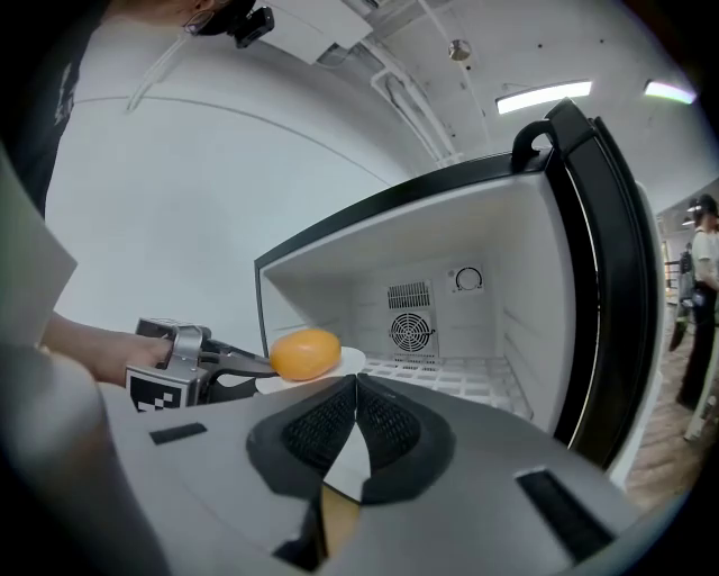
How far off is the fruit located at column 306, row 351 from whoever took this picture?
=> ~182 mm
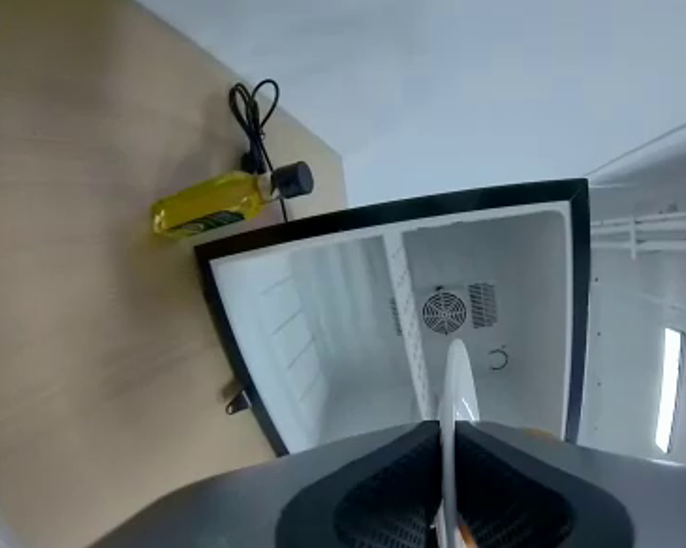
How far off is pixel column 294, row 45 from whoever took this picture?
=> ~426 mm
